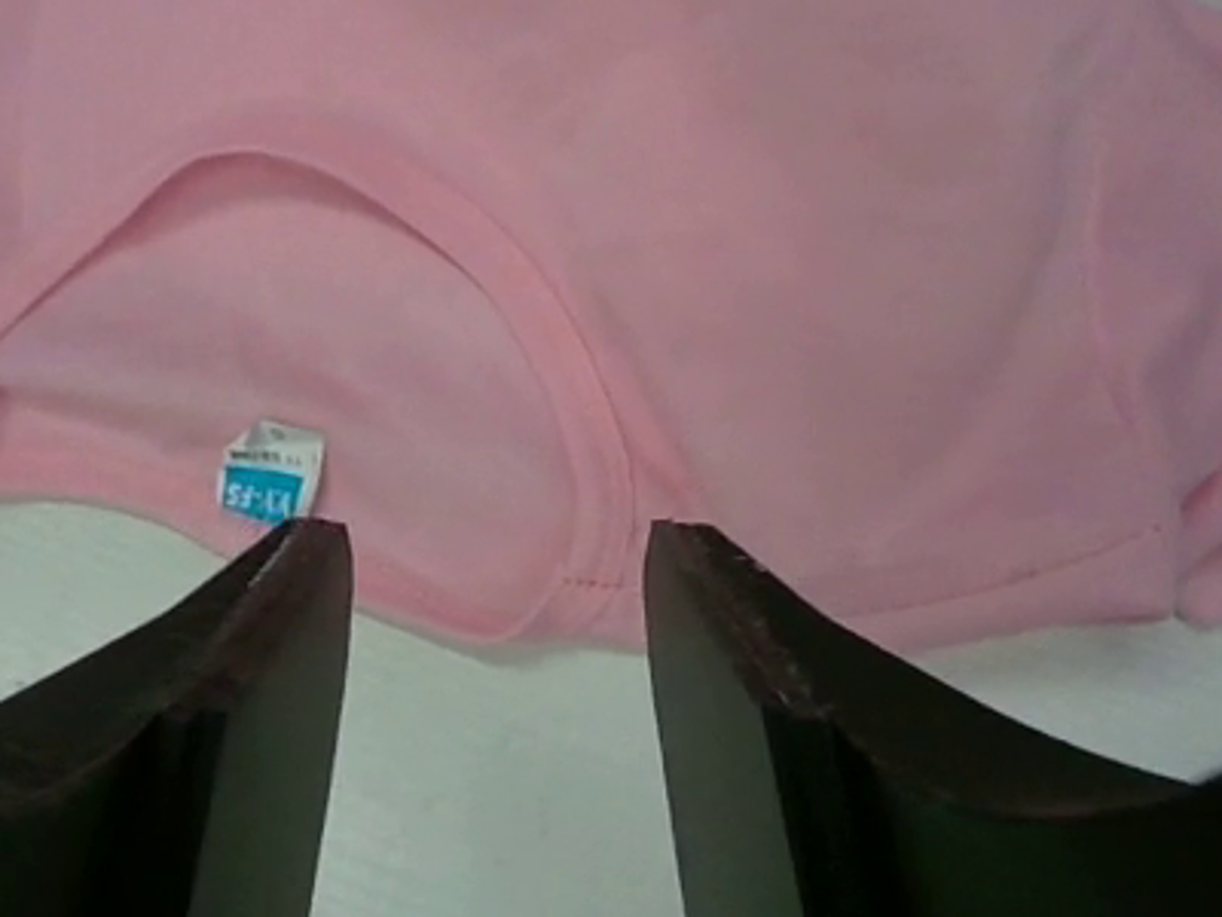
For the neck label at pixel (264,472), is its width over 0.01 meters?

yes

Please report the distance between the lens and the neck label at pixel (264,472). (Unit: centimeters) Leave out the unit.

29.8

